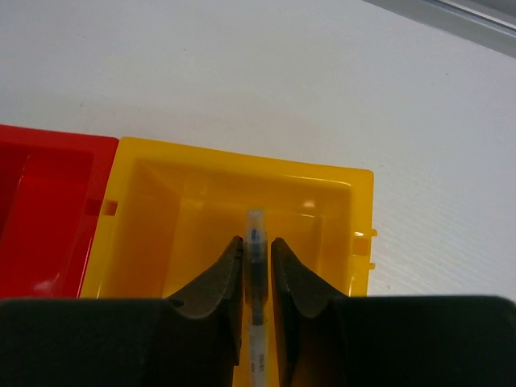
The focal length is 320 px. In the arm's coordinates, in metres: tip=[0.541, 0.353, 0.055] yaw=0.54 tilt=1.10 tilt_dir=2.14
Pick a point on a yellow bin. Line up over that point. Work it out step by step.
Yellow bin: pixel (178, 201)
Going straight down, the gripper lands at: (257, 245)
Gap right in the picture ≈ -0.055 m
Gap up in the picture ≈ 0.035 m
Picture right, in the arm's axes = (cos(yaw), sin(yaw)) = (cos(0.54), sin(0.54)) = (0.858, 0.514)
Picture up, in the arm's axes = (-sin(yaw), cos(yaw)) = (-0.514, 0.858)
Move = gap right * picture right + gap up * picture up = -0.055 * (0.858, 0.514) + 0.035 * (-0.514, 0.858) = (-0.065, 0.002) m
Target = tip + move = (0.541, 0.353) + (-0.065, 0.002) = (0.476, 0.355) m
Length of the move = sqrt((-0.065)^2 + 0.002^2) = 0.065 m
Lined up before moving (within 0.02 m)? 0.065 >= 0.02, so no
